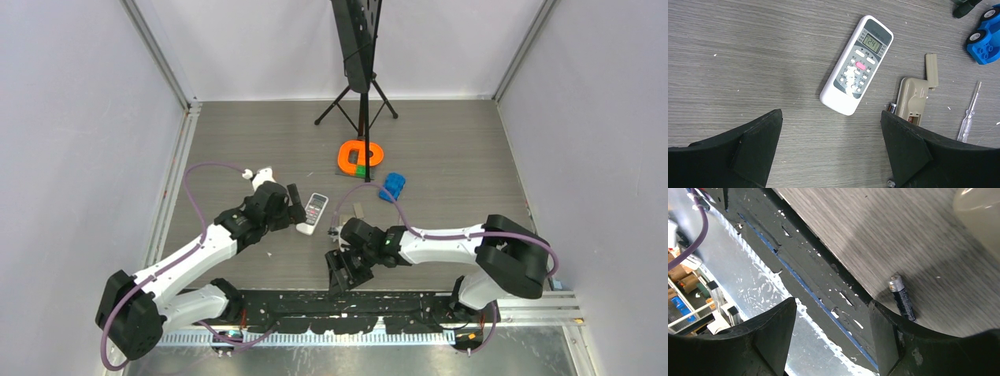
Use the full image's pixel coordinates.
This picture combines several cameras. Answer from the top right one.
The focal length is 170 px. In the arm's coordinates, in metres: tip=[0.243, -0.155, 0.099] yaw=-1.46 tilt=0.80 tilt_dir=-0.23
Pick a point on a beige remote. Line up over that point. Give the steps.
Beige remote: at (911, 100)
Going straight down, the gripper lands at: (810, 100)
Offset right in the image ≈ 0.152 m
Offset up in the image ≈ -0.006 m
Image right, in the arm's axes = (cos(yaw), sin(yaw)) = (cos(-1.46), sin(-1.46)) = (0.111, -0.994)
Image up, in the arm's axes = (-sin(yaw), cos(yaw)) = (0.994, 0.111)
Move = offset right × image right + offset up × image up = 0.152 × (0.111, -0.994) + (-0.006) × (0.994, 0.111) = (0.011, -0.152) m
Goal = tip + move = (0.243, -0.155) + (0.011, -0.152) = (0.254, -0.307) m
Distance to move = √(0.011² + (-0.152)²) = 0.152 m
Lined up to begin with (within 0.02 m)? 0.152 ≥ 0.02, so no
